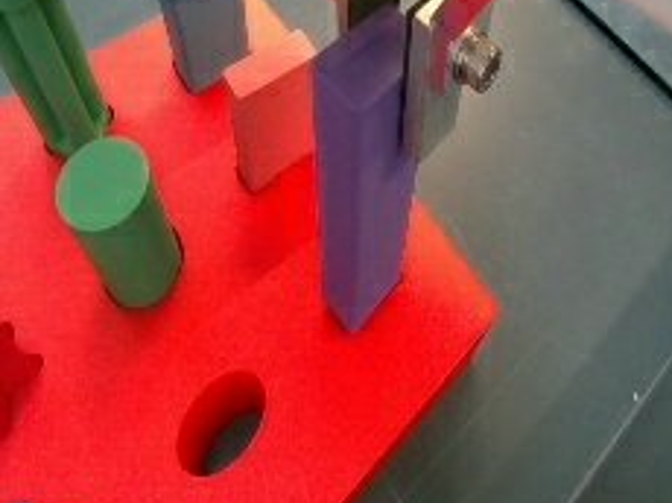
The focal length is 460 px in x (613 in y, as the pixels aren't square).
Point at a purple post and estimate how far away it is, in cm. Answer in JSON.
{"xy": [363, 179], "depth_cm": 14.3}
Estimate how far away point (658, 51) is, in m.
0.371
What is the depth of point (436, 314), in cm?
21.3
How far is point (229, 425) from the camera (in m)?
0.227
